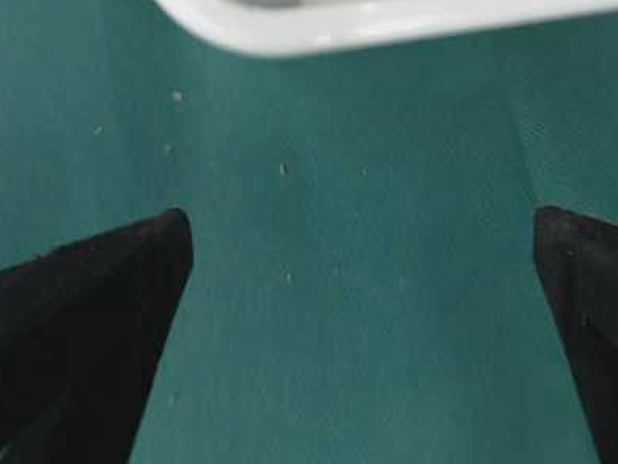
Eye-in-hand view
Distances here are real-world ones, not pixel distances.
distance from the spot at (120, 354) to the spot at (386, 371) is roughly 12.8 centimeters
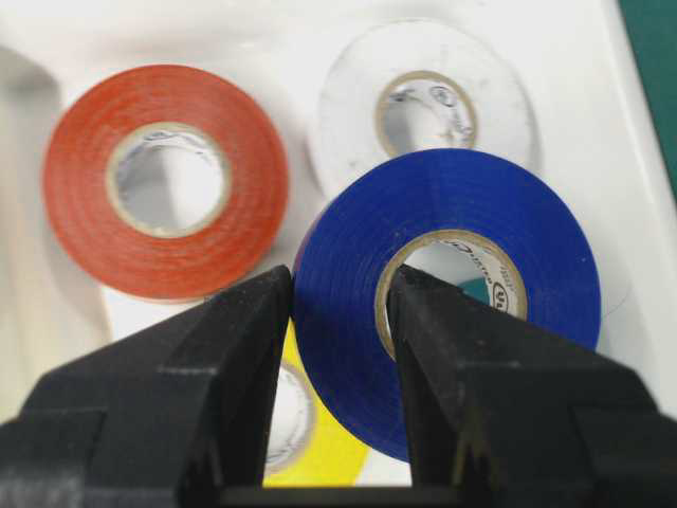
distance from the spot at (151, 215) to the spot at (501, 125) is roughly 12.9 centimeters
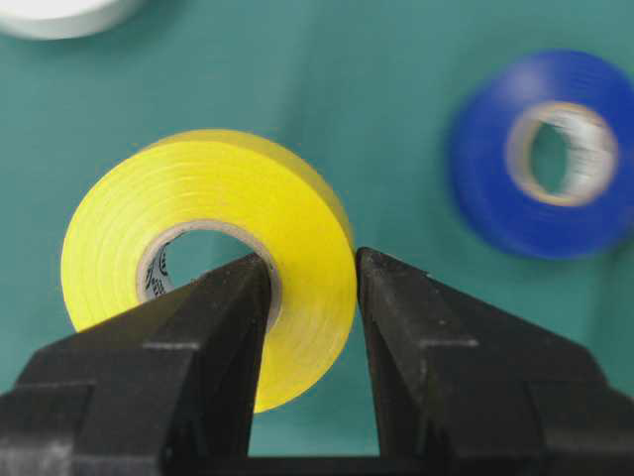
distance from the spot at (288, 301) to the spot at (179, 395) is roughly 6.4 centimeters
